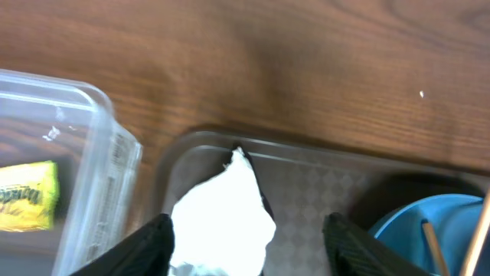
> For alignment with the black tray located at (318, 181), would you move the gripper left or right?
right
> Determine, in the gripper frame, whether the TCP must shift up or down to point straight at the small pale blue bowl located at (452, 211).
down
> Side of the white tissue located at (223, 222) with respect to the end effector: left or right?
left
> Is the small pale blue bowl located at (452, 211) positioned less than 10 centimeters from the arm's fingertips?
no
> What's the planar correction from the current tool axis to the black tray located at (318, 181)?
right 7 centimeters, then down 7 centimeters
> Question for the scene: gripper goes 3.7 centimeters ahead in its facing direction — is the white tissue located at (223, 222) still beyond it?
yes
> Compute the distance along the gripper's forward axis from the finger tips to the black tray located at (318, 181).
around 13 centimeters
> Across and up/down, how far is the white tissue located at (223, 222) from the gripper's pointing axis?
left 2 centimeters, then down 8 centimeters
